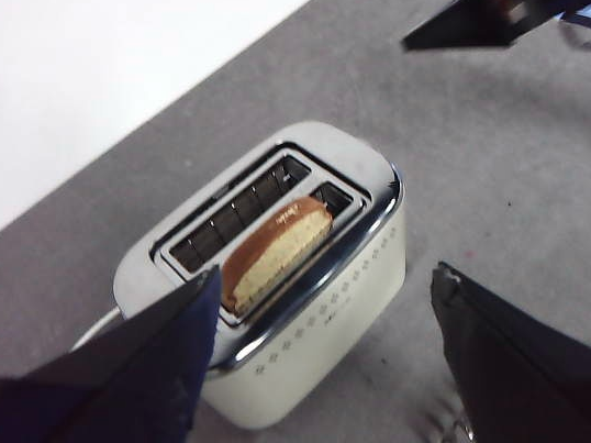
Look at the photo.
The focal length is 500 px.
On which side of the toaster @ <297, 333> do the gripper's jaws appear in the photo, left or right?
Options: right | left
right
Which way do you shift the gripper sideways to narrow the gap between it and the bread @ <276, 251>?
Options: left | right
left
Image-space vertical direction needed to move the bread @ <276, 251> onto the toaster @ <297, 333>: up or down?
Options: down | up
down
